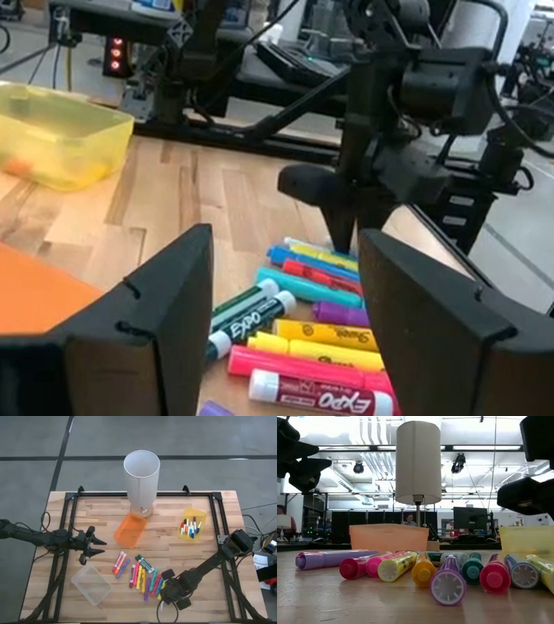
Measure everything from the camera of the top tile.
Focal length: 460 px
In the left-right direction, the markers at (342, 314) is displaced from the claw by 0.065 m right.
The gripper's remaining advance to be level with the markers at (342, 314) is 0.212 m.
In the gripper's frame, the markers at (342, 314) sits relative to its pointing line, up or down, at 0.184 m down.
